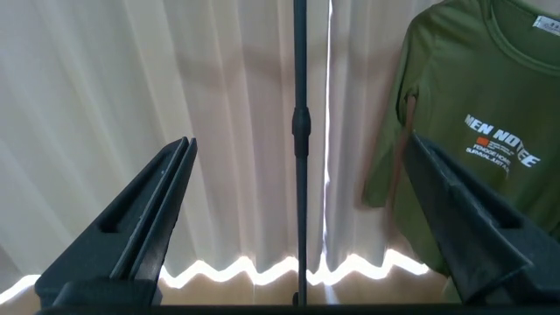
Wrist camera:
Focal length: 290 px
The photo places the spot at (35, 27) at a depth of 622 millimetres.
In this image, the depth of the spot at (316, 85) is roughly 672 millimetres.
The spot at (13, 39) has a depth from the camera of 639 millimetres.
Of the spot at (312, 292) and the spot at (371, 176), the one with the larger depth is the spot at (312, 292).
